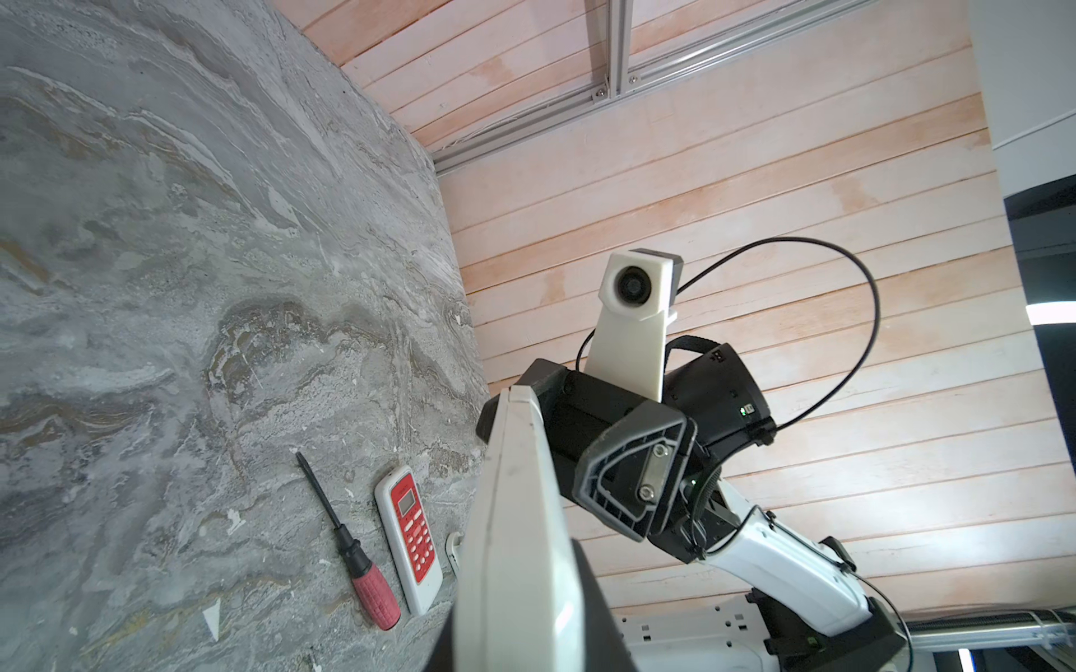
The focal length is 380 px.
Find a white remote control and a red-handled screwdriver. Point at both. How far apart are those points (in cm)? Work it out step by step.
White remote control: pixel (398, 498), depth ≈ 37.6 cm
Red-handled screwdriver: pixel (375, 593), depth ≈ 31.7 cm
Difference across the image ≈ 5.3 cm
Depth difference = 37.6 − 31.7 = 5.9 cm
Straight-line distance = √(difference across the image² + depth difference²) = √(5.3² + 5.9²) = 7.9 cm
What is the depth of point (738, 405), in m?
0.26
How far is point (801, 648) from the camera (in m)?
0.37
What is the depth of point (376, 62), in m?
0.53
